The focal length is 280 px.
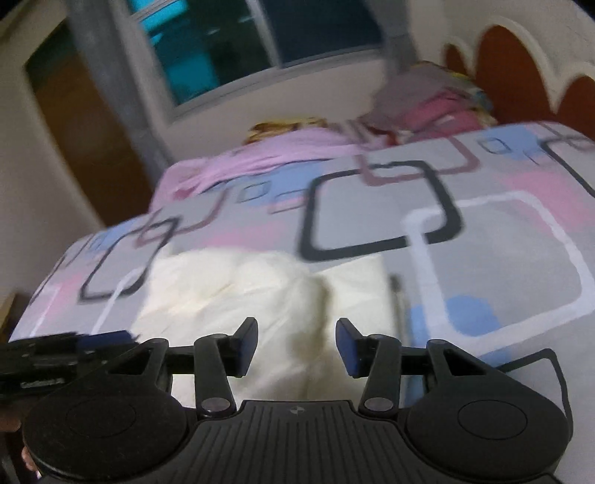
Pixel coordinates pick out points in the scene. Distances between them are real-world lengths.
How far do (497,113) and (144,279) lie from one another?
5.231 feet

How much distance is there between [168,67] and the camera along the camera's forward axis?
1.470 meters

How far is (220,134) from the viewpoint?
1782 mm

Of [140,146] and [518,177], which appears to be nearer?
[518,177]

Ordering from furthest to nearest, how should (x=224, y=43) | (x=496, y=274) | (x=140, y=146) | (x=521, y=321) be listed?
1. (x=140, y=146)
2. (x=224, y=43)
3. (x=496, y=274)
4. (x=521, y=321)

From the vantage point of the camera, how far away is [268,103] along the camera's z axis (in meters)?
1.660

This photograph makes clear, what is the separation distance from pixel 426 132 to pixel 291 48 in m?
1.079

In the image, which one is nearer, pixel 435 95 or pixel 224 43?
pixel 435 95

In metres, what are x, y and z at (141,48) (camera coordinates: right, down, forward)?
(-1.120, -1.464, 1.305)

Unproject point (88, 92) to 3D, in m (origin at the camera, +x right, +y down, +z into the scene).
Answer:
(-1.586, -1.229, 1.344)

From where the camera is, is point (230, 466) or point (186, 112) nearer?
point (230, 466)

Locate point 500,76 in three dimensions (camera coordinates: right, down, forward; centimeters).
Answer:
(96.2, -85.4, 84.6)

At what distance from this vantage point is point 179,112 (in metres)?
1.680

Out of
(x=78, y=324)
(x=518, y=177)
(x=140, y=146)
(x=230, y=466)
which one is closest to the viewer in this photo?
(x=230, y=466)

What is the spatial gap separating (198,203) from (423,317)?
583 millimetres

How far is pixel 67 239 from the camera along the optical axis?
1880 millimetres

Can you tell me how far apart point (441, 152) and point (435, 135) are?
0.717 m

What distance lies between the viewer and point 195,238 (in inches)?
20.84

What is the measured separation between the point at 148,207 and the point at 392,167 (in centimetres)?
211.0

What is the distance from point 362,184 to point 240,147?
0.590m

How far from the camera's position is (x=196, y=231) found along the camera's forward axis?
1.805ft

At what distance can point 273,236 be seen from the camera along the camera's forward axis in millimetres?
452

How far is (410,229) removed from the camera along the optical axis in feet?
1.209
